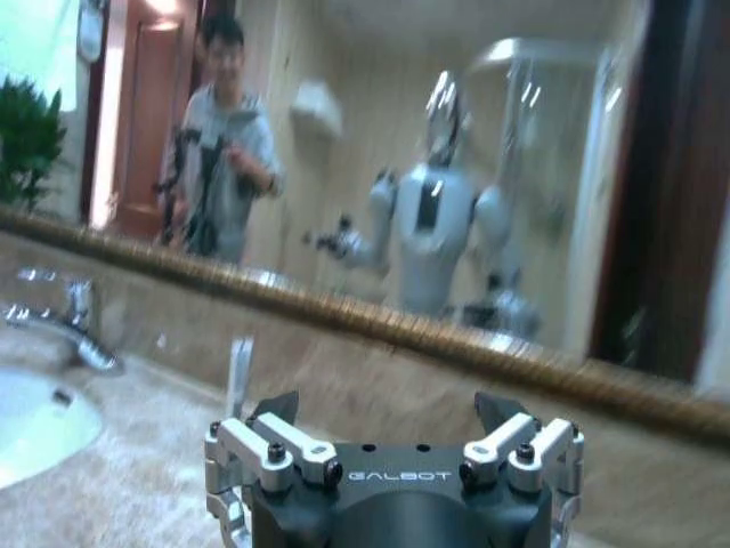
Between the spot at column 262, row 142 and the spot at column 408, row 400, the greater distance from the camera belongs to the spot at column 262, row 142.
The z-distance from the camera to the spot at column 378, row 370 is 592 mm.
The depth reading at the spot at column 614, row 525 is 492 mm.
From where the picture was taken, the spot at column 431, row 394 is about 566 mm away.
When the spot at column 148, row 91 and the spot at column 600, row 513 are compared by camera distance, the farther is the spot at column 148, row 91.
